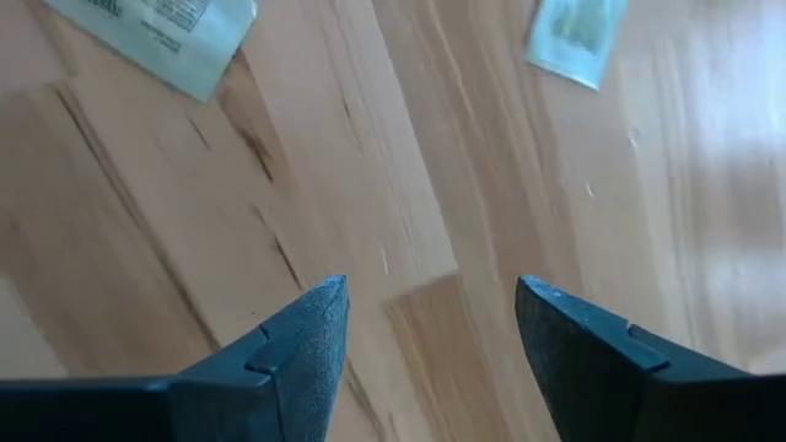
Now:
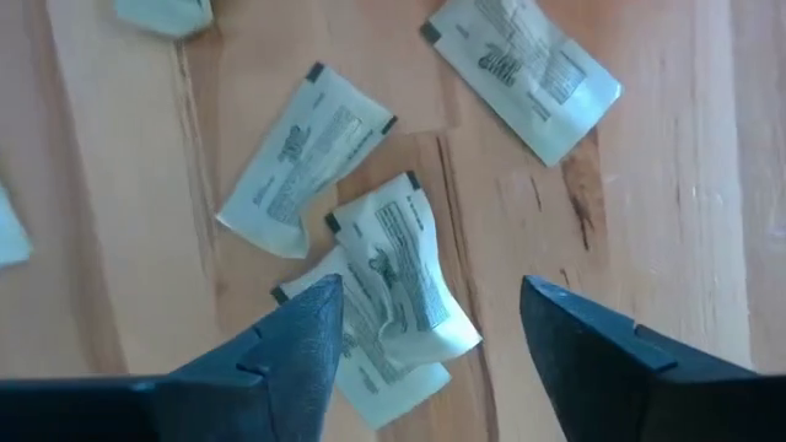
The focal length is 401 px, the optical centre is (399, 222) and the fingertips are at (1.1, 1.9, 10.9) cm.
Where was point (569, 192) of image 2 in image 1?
[234, 125]
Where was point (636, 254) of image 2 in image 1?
[323, 176]
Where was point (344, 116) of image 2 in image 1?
out of view
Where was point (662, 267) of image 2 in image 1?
[353, 184]
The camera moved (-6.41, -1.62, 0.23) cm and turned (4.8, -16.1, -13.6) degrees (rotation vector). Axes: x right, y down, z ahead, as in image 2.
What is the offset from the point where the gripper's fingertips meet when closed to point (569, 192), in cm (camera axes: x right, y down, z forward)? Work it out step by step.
In image 1: (234, 125)
Lens distortion: small
Without the rotation = (234, 125) rotated by (-4.8, 16.1, 13.6) degrees = (377, 144)
Disparity in x = 377 − 569 = -192 px
Pixels from centre = 377 − 399 = -22 px
Depth = (focal length × move right − pixels from centre × move ahead) / disparity = (401 × (-6.41) − (-22) × 0.23) / (-192) = (-2570.41 − (-5.06)) / (-192) = -2565.35 / (-192) = 13.4 cm
Right of the camera = (x − centre x) × depth / focal length = (569 − 399) × 13.4 / 401 = 5.7 cm
Down from the camera = (y − centre y) × depth / focal length = (192 − 222) × 13.4 / 401 = -1.0 cm
From the fingertips = (right, down, depth) − fingertips = (5.7, -1.0, 13.4) − (1.1, 1.9, 10.9) = (4.6, -2.9, 2.5) cm
Between the fingers? no
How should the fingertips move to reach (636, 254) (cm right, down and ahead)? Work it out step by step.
In image 1: (323, 176)
Lens distortion: small
Without the rotation = (323, 176) rotated by (-4.8, 16.1, 13.6) degrees = (445, 207)
Disparity in x = 445 − 636 = -191 px
Pixels from centre = 445 − 399 = 46 px
Depth = (focal length × move right − pixels from centre × move ahead) / disparity = (401 × (-6.41) − 46 × 0.23) / (-191) = (-2570.41 − 10.58) / (-191) = -2580.99 / (-191) = 13.5 cm
Right of the camera = (x − centre x) × depth / focal length = (636 − 399) × 13.5 / 401 = 8.0 cm
Down from the camera = (y − centre y) × depth / focal length = (254 − 222) × 13.5 / 401 = 1.1 cm
From the fingertips = (right, down, depth) − fingertips = (8.0, 1.1, 13.5) − (1.1, 1.9, 10.9) = (6.9, -0.8, 2.6) cm
Between the fingers? no
